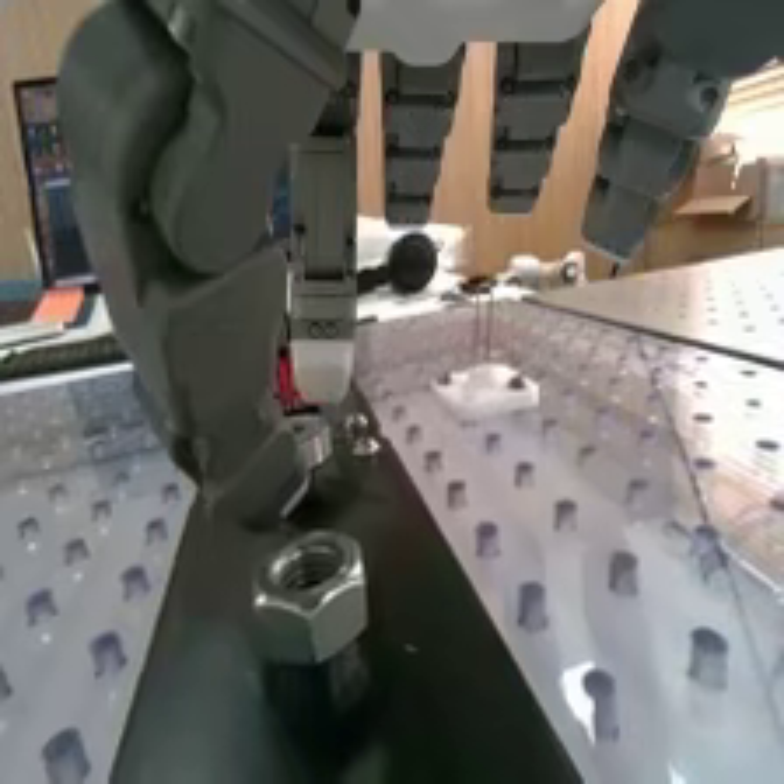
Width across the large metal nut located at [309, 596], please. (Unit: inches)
It measures about 0.7 in.

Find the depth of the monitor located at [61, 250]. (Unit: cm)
I'd say 94.1 cm.

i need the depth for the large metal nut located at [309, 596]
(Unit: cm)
Maybe 7.6 cm.

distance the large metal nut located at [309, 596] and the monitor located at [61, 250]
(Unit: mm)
Roughly 1107 mm in a straight line.

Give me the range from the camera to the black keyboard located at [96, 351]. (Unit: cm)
Approximately 80.7 cm.

